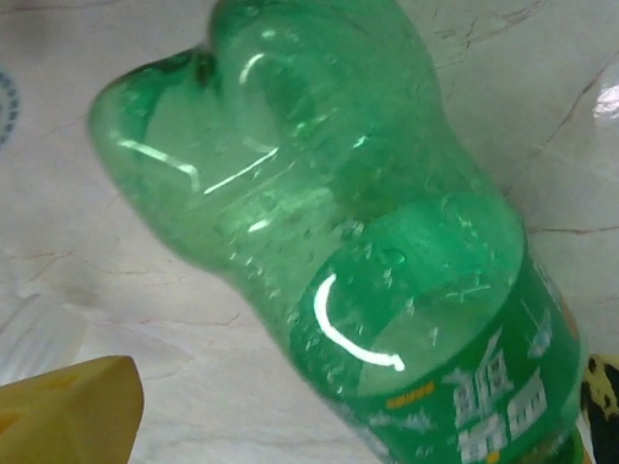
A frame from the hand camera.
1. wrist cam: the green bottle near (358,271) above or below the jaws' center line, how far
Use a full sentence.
In the wrist camera image, the vertical offset of the green bottle near (358,271) from the gripper's pointing line is 1.0 inches up.
